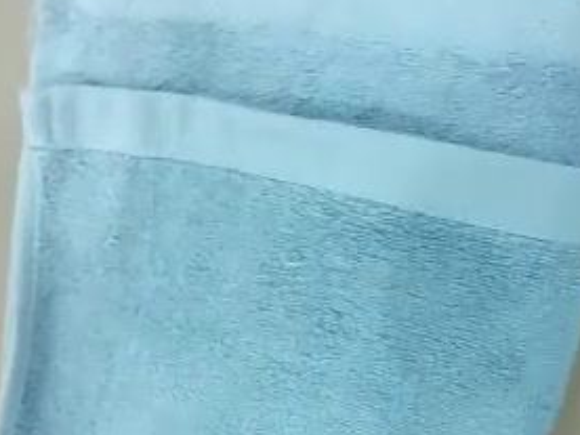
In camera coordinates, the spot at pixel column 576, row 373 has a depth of 207 millimeters.
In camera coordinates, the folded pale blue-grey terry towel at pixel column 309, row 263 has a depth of 202 millimeters.
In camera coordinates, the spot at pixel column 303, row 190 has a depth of 202 millimeters.
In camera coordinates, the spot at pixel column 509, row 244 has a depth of 181 millimeters.
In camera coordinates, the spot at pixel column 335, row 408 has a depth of 202 millimeters.
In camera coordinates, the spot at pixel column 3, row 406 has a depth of 231 millimeters.
